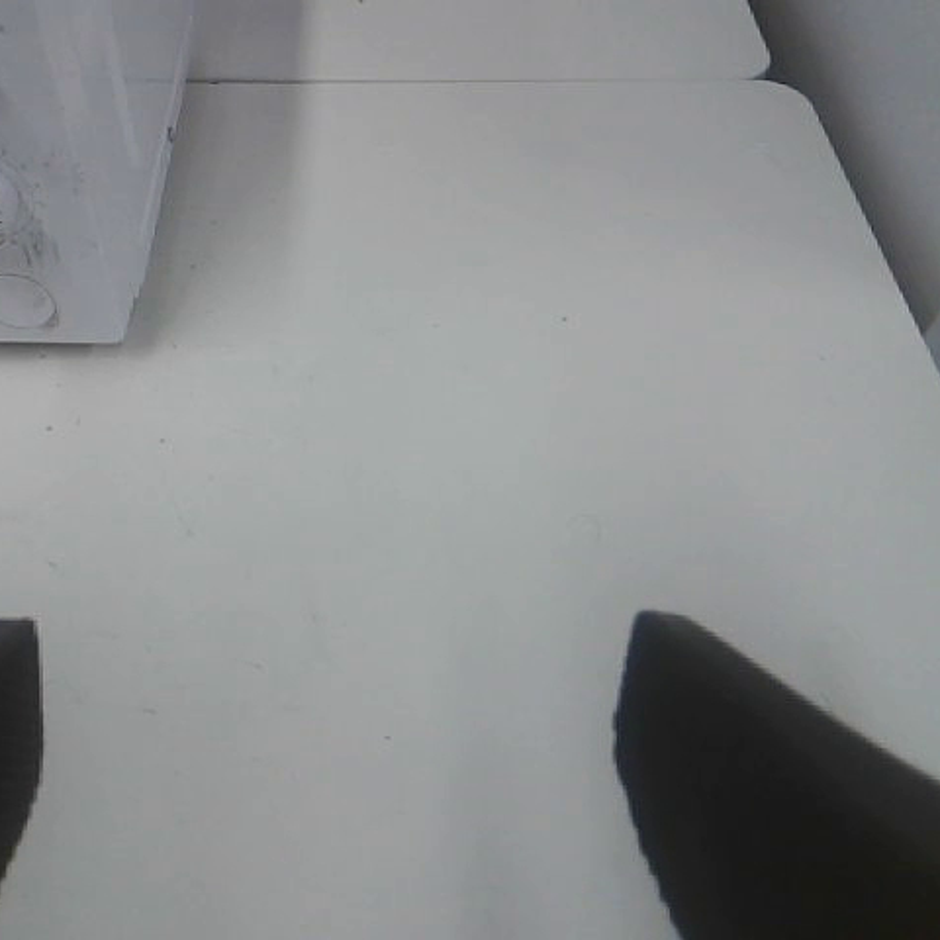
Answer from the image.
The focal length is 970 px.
### To center the gripper on the round button at pixel 20,302, go left or right? Reply in plain English.
With respect to the fingers, the round button at pixel 20,302 is located on the left.

### Estimate how much forward motion is left before the fingertips come level with the round button at pixel 20,302. Reply in plain English.
Along the gripper's pointing direction, the round button at pixel 20,302 lies ahead of the fingertips by 35.3 cm.

